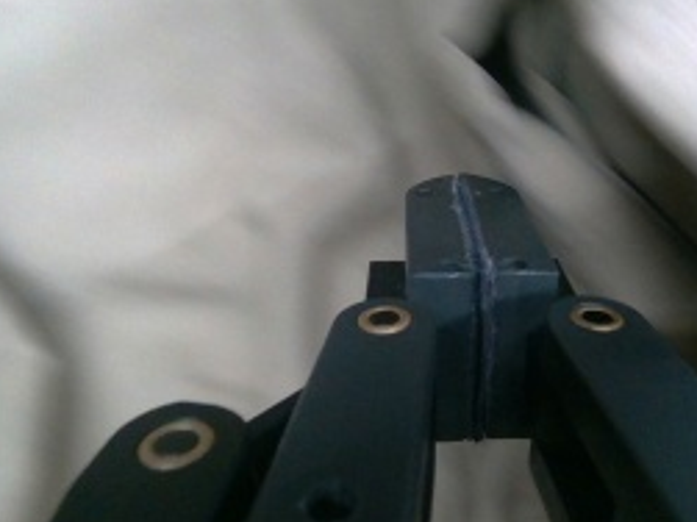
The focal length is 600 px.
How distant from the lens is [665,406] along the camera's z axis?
0.191ft

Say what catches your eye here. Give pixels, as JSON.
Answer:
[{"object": "cloth", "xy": [115, 142]}]

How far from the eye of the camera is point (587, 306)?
0.258 ft

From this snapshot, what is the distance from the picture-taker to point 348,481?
57mm

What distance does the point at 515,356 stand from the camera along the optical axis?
89 millimetres

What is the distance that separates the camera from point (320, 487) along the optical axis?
0.185 feet

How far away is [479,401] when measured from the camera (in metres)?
0.092
